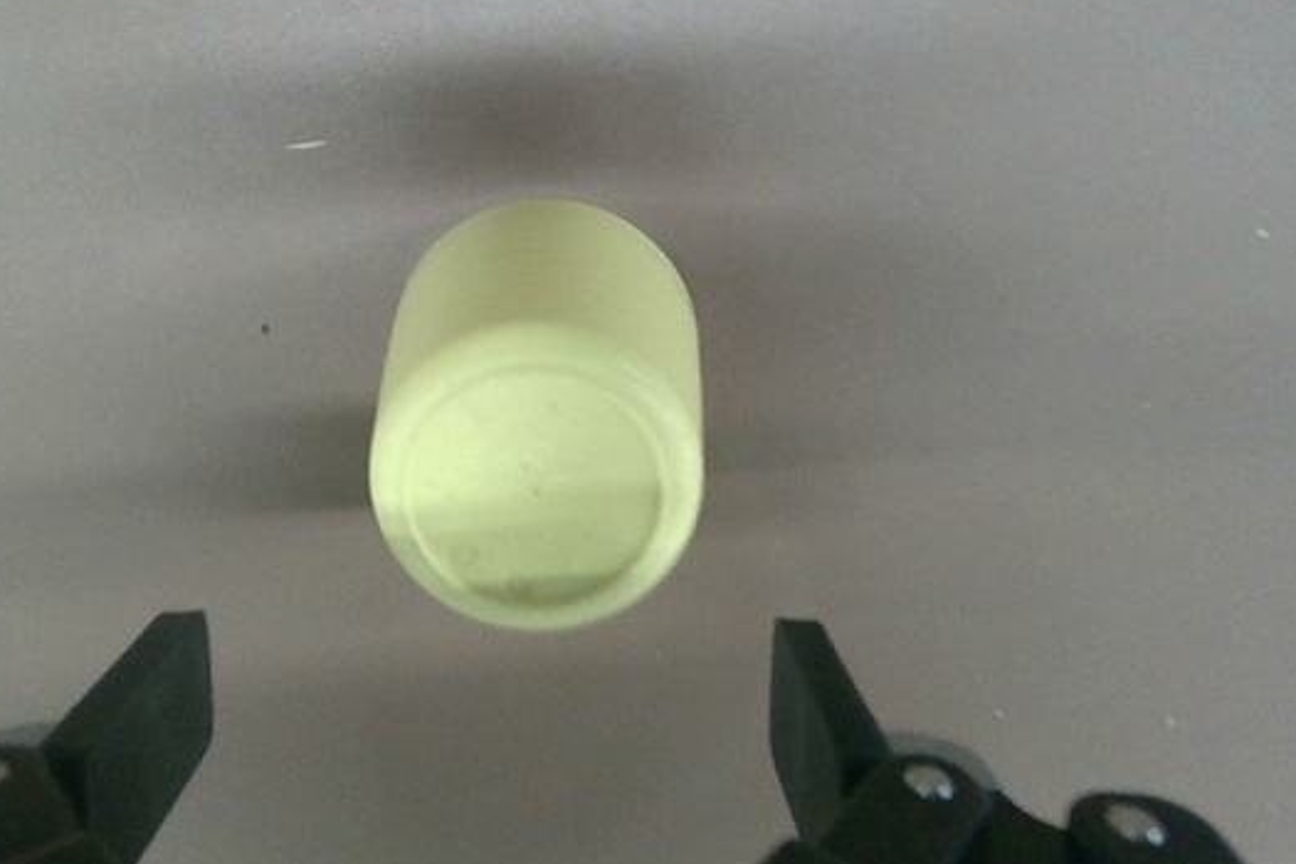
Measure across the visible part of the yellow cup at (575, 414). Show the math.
Actual size: about 5.3 cm
Endpoints: (378, 414), (699, 414)
Apparent size = 699 - 378 = 321 px
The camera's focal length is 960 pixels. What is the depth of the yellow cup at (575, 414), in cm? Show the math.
Depth = focal length * actual size / apparent size = 960 * 5.3 / 321 = 15.9 cm
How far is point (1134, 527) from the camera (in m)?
0.251
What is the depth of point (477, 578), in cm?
16.0
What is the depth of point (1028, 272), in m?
0.235
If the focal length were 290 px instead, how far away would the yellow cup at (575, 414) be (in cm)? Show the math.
Depth = focal length * actual size / apparent size = 290 * 5.3 / 321 = 4.8 cm
